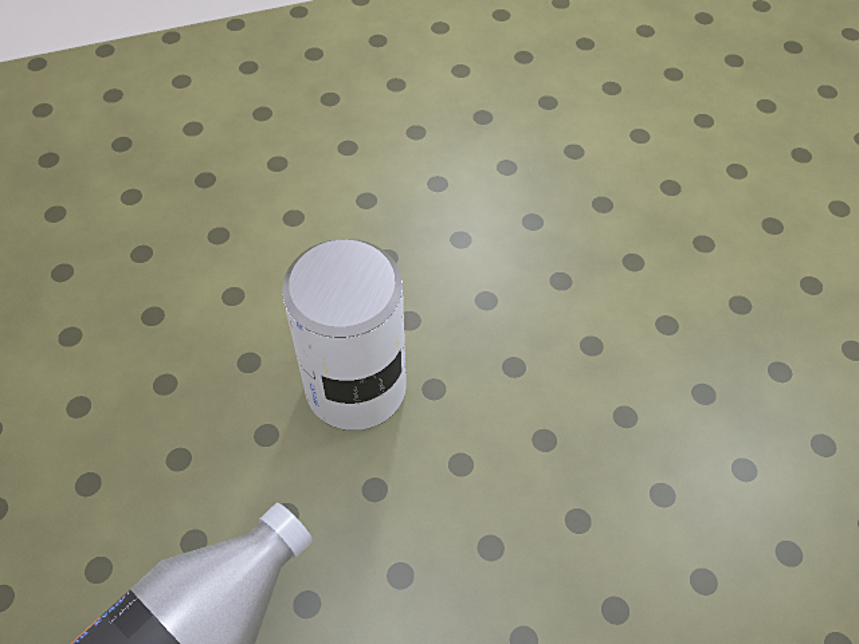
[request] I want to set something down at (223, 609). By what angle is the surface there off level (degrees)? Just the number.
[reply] 41
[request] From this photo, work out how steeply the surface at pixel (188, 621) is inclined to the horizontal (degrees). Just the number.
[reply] 18
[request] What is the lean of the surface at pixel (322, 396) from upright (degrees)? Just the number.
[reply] 0
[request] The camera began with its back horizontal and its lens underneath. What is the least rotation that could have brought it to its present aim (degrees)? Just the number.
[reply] 32
